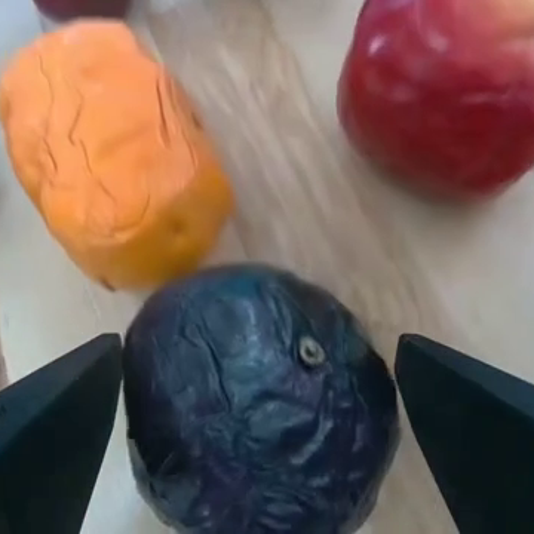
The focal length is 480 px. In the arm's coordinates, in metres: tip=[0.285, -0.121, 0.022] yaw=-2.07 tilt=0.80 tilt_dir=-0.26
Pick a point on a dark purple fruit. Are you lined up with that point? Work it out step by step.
Dark purple fruit: at (258, 432)
Where the gripper would land if it went straight down: (268, 355)
Gap right in the image ≈ 0.001 m
Gap up in the image ≈ -0.018 m
Image right, in the arm's axes = (cos(yaw), sin(yaw)) = (cos(-2.07), sin(-2.07)) = (-0.479, -0.878)
Image up, in the arm's axes = (-sin(yaw), cos(yaw)) = (0.878, -0.479)
Move = gap right × image right + gap up × image up = 0.001 × (-0.479, -0.878) + (-0.018) × (0.878, -0.479) = (-0.016, 0.008) m
Goal = tip + move = (0.285, -0.121) + (-0.016, 0.008) = (0.269, -0.113) m
Distance to move = √((-0.016)² + 0.008²) = 0.018 m
Lined up (within 0.02 m)? 0.018 < 0.02, so yes
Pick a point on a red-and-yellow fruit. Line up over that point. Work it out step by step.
Red-and-yellow fruit: at (466, 80)
Where the gripper would land if it went straight down: (268, 355)
Gap right in the image ≈ 0.048 m
Gap up in the image ≈ 0.051 m
Image right, in the arm's axes = (cos(yaw), sin(yaw)) = (cos(-2.07), sin(-2.07)) = (-0.479, -0.878)
Image up, in the arm's axes = (-sin(yaw), cos(yaw)) = (0.878, -0.479)
Move = gap right × image right + gap up × image up = 0.048 × (-0.479, -0.878) + 0.051 × (0.878, -0.479) = (0.022, -0.067) m
Goal = tip + move = (0.285, -0.121) + (0.022, -0.067) = (0.307, -0.188) m
Distance to move = √(0.022² + (-0.067)²) = 0.071 m
Lined up before the move (within 0.02 m)? 0.071 ≥ 0.02, so no
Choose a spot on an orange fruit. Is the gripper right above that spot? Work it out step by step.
Orange fruit: at (110, 149)
Where the gripper would land if it went straight down: (268, 355)
Gap right in the image ≈ -0.035 m
Gap up in the image ≈ 0.050 m
Image right, in the arm's axes = (cos(yaw), sin(yaw)) = (cos(-2.07), sin(-2.07)) = (-0.479, -0.878)
Image up, in the arm's axes = (-sin(yaw), cos(yaw)) = (0.878, -0.479)
Move = gap right × image right + gap up × image up = -0.035 × (-0.479, -0.878) + 0.050 × (0.878, -0.479) = (0.061, 0.007) m
Goal = tip + move = (0.285, -0.121) + (0.061, 0.007) = (0.346, -0.114) m
Distance to move = √(0.061² + 0.007²) = 0.061 m
Lined up (within 0.02 m)? 0.061 ≥ 0.02, so no
